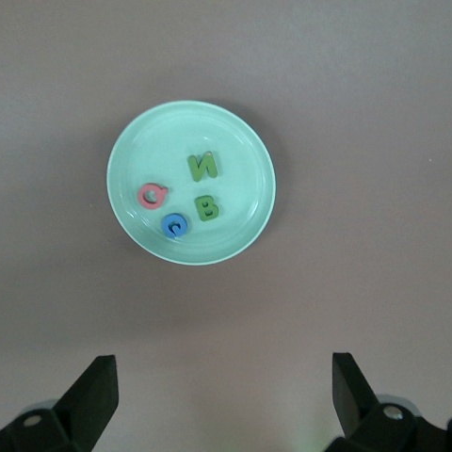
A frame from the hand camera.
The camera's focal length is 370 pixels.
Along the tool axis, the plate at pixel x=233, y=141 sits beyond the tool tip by 28 cm.
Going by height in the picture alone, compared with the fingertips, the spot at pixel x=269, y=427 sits lower.
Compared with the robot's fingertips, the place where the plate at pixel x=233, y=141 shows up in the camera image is higher.
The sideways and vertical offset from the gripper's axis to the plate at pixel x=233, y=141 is 1 cm left and 13 cm up.
